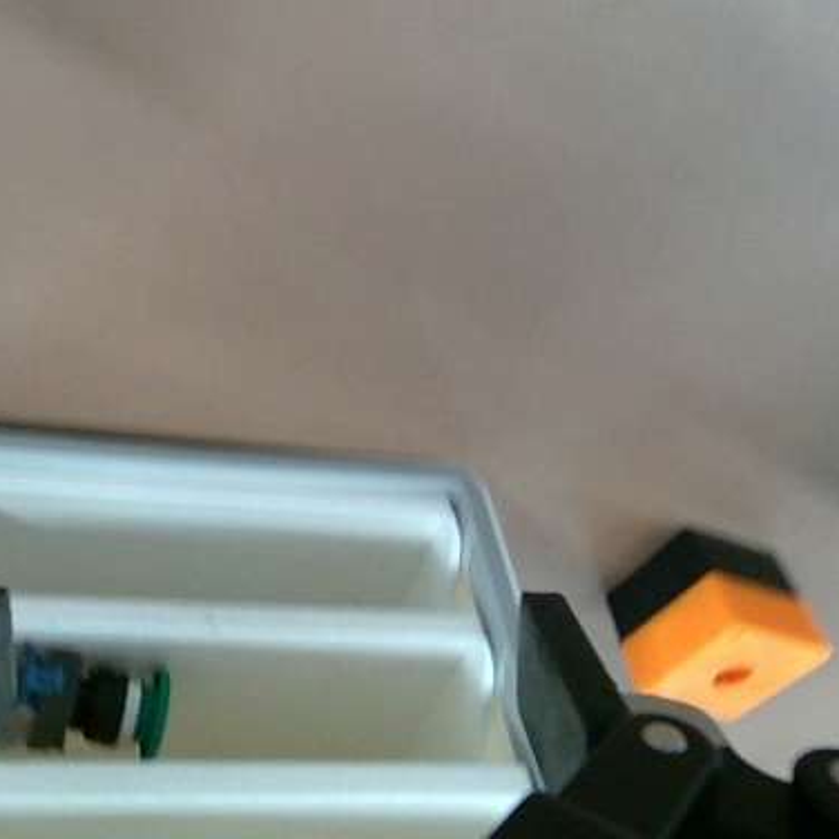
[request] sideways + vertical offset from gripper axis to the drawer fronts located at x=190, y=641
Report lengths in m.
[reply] To line the gripper up with the drawer fronts located at x=190, y=641 in its own frame, it should move 0.042 meters to the left and 0.087 meters down.
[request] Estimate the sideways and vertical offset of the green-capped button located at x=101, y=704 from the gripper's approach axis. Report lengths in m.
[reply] To line the gripper up with the green-capped button located at x=101, y=704 in its own frame, it should move 0.079 meters to the left and 0.112 meters down.
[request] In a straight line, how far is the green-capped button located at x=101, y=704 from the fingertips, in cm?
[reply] Right now, the green-capped button located at x=101, y=704 is 22.3 centimeters from the gripper tips.
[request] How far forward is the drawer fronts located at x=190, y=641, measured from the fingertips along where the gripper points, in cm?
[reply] In the pointing direction, the distance still to close between the jaws and the drawer fronts located at x=190, y=641 is 17.9 centimeters.
